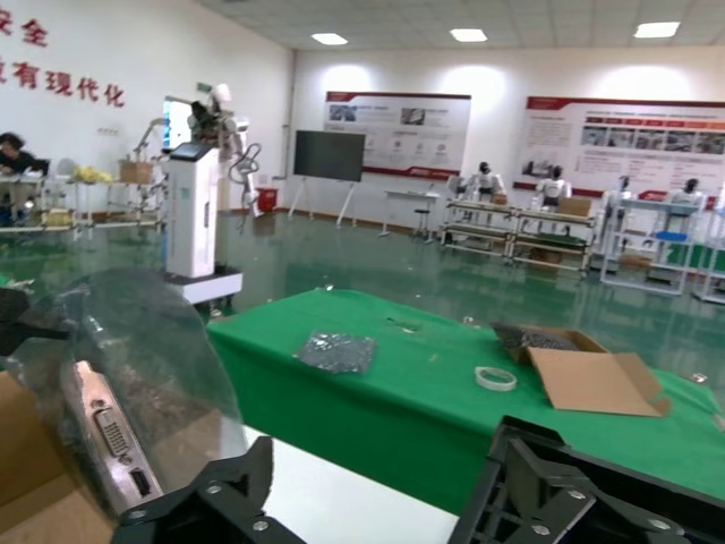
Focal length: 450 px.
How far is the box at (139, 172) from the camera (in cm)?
511.5
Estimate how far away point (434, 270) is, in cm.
536.4
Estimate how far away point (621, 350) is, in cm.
337.7
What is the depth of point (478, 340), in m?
1.277
